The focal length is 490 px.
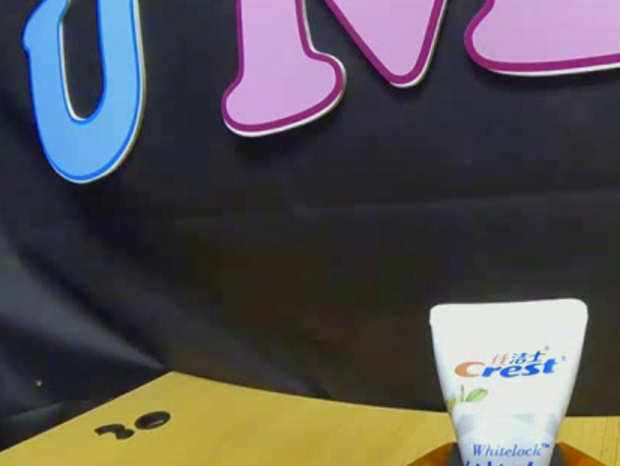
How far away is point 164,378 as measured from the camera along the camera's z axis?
773mm

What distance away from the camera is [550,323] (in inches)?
5.24

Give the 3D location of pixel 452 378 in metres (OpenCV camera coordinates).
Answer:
(0.040, 0.050, 0.136)

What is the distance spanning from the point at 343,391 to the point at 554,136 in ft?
1.309

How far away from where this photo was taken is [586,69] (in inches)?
9.67

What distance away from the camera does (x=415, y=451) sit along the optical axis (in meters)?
0.402

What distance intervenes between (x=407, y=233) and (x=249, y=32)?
0.742 ft

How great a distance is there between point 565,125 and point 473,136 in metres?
0.063

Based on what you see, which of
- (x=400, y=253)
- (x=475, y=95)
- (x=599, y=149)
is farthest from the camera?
(x=400, y=253)

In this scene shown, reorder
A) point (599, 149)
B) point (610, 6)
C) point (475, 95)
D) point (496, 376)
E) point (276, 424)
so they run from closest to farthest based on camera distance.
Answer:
point (496, 376), point (610, 6), point (599, 149), point (475, 95), point (276, 424)

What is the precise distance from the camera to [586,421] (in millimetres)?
352

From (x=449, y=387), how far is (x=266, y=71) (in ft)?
1.036

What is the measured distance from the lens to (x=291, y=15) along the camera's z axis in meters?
0.343

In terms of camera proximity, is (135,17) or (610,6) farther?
(135,17)

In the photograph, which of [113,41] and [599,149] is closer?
[599,149]

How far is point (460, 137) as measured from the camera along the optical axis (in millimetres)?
311

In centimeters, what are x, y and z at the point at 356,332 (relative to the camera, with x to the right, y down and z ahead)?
(4.1, 10.8, 45.7)

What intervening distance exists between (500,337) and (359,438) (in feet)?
1.229

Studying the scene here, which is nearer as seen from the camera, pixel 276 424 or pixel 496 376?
pixel 496 376

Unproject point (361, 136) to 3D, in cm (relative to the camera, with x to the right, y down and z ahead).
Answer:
(3.5, -8.0, 35.2)

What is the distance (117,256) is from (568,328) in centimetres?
61.6

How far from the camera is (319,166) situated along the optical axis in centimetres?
38.4

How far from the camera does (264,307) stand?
513 mm
